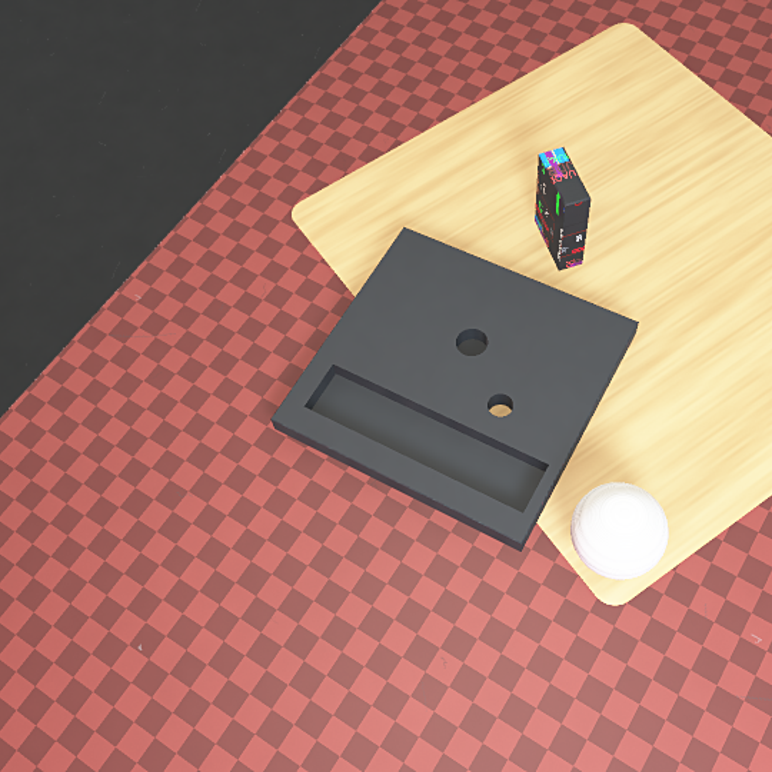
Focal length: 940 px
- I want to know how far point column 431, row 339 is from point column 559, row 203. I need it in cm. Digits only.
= 9
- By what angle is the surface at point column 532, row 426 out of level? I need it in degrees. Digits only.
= 0
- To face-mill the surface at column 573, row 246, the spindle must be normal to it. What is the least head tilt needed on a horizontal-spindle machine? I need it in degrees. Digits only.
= 0
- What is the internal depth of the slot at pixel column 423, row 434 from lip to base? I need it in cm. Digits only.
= 1
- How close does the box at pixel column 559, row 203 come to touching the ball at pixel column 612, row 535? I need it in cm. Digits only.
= 14
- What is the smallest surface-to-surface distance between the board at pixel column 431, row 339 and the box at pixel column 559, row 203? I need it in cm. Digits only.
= 2
